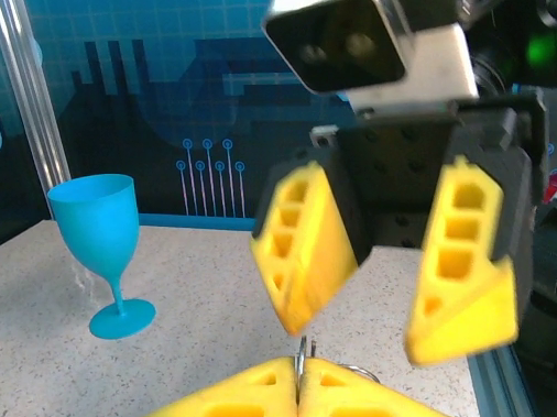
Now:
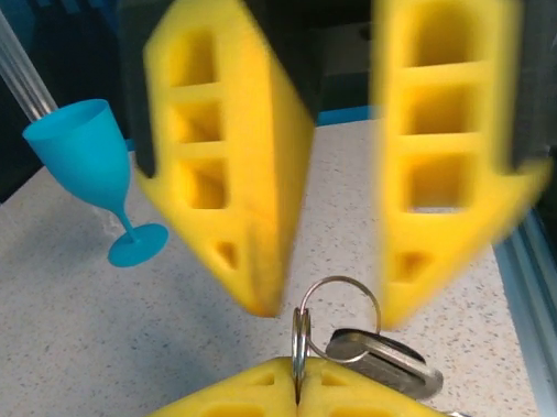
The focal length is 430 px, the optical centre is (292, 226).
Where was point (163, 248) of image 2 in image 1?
[148, 326]
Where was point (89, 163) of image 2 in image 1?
[102, 232]
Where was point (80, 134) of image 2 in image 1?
[103, 204]
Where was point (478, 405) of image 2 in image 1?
out of view
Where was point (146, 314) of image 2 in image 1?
[120, 392]
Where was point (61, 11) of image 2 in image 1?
[99, 90]
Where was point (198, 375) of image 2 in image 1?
out of view
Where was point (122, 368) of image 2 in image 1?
out of view
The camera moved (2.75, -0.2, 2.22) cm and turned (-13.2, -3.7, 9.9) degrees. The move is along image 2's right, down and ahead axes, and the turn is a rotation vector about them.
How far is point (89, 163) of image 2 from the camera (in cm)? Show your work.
In image 1: (102, 232)
Lens distortion: small
With the camera's turn undone = (102, 232) rotated by (13.2, 3.7, -9.9) degrees = (127, 163)
Disparity in x = 127 - 89 = 38 px
Pixels from centre = 127 - 292 = -165 px
Depth = (focal length * move right - pixels from centre * move ahead) / disparity = (430 * 2.75 - (-165) * 2.22) / 38 = (1182.5 - (-366.3)) / 38 = 1548.8 / 38 = 40.8 cm
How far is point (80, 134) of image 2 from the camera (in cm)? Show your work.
In image 1: (103, 204)
Lens distortion: small
With the camera's turn undone = (103, 204) rotated by (13.2, 3.7, -9.9) degrees = (121, 135)
Disparity in x = 121 - 80 = 41 px
Pixels from centre = 121 - 292 = -171 px
Depth = (focal length * move right - pixels from centre * move ahead) / disparity = (430 * 2.75 - (-171) * 2.22) / 41 = (1182.5 - (-379.62)) / 41 = 1562.12 / 41 = 38.1 cm
